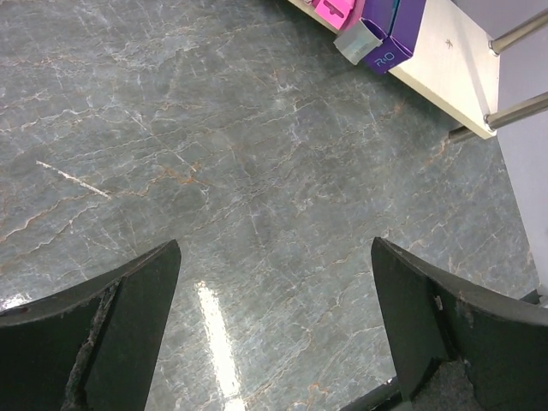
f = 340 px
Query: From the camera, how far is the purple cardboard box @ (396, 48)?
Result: 386 mm
